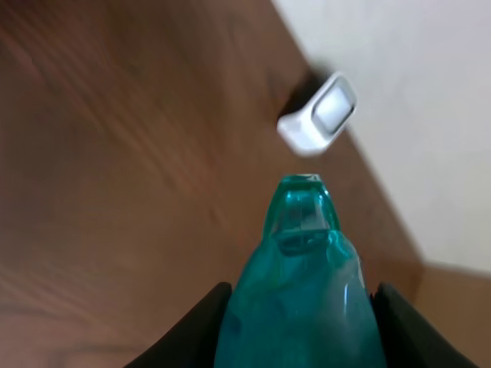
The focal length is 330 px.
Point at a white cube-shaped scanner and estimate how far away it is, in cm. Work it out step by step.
Location: (310, 127)
Endpoints: (289, 144), (353, 92)
Size in the image = √((353 − 289)² + (144 − 92)²) = 82 px
Physical size ≈ 14.3 cm
Distance = focal length × physical size / size in the image = 330 × 14.3 / 82 = 57.5 cm
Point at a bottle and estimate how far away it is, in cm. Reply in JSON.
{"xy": [299, 318], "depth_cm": 7.2}
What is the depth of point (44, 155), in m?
0.334
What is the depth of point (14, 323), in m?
0.326
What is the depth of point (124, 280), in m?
0.399
